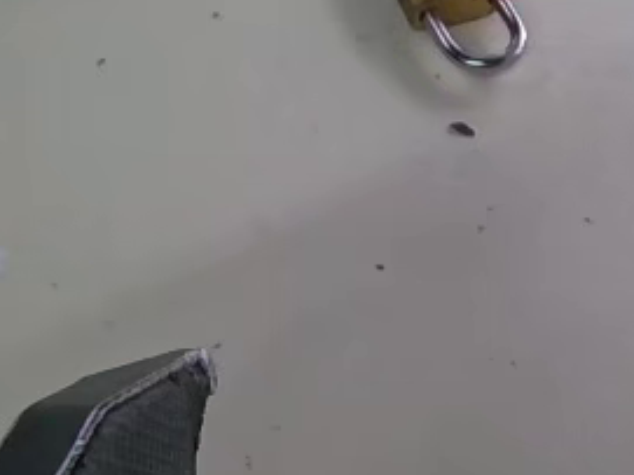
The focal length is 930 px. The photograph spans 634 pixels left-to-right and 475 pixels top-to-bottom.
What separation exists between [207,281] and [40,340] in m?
0.03

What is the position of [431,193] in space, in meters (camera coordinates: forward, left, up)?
(0.178, -0.022, 0.008)

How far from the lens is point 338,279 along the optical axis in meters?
0.17

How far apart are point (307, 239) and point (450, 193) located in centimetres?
2.9

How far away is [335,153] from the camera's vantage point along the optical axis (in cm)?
18.4

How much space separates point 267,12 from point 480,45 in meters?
0.05

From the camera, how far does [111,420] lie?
78 mm

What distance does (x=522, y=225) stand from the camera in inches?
6.75

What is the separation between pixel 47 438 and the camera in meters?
0.07

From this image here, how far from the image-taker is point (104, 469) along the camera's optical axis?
0.244 ft

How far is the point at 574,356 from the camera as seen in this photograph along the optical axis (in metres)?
0.15

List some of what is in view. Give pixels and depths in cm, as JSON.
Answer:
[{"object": "thin silver shackle", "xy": [476, 40], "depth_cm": 19.7}]

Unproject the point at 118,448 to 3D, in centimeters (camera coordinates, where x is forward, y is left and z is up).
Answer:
(7.7, 1.6, -1.7)

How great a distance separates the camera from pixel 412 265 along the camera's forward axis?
0.550 feet

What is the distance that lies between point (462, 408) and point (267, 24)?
9.7 cm
